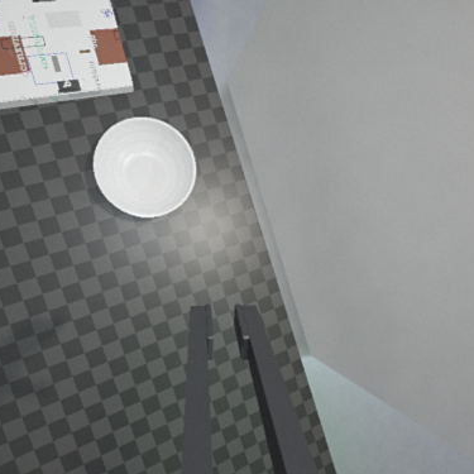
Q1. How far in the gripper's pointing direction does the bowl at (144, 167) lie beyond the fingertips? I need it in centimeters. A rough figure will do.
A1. 33 cm

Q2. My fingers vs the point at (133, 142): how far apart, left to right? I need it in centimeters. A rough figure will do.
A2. 11 cm to the left

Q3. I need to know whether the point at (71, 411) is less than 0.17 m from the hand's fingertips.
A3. no

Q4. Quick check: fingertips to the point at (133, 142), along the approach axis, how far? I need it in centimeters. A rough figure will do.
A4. 32 cm

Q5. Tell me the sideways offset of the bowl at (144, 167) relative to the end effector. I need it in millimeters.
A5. 92 mm to the left

